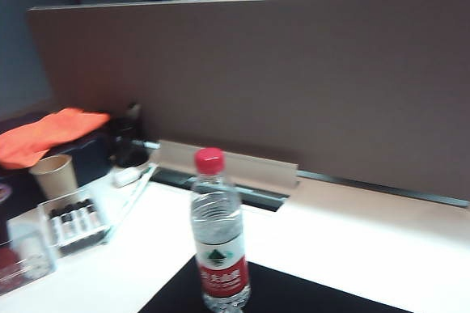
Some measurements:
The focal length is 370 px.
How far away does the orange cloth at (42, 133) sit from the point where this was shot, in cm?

81.2 centimetres

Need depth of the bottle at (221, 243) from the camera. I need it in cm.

42.6 centimetres

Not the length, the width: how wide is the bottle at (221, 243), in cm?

5.9 centimetres

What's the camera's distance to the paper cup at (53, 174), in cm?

70.9 centimetres

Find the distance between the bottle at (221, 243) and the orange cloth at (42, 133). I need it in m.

0.607 metres

